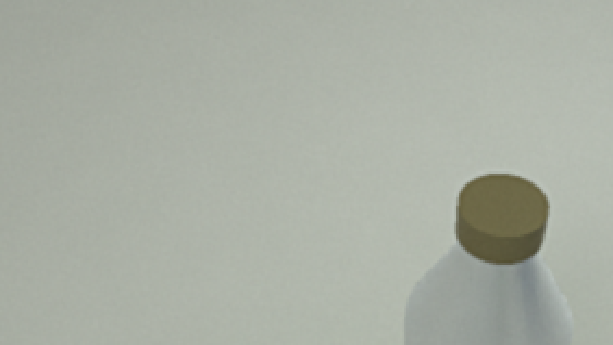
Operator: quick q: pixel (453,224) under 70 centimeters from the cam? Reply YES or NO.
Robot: YES
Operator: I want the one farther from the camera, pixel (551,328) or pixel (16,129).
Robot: pixel (16,129)
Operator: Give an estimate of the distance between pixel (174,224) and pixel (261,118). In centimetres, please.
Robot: about 12.7 centimeters
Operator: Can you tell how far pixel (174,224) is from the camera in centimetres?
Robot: about 51.5 centimeters
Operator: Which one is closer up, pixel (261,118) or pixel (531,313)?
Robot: pixel (531,313)
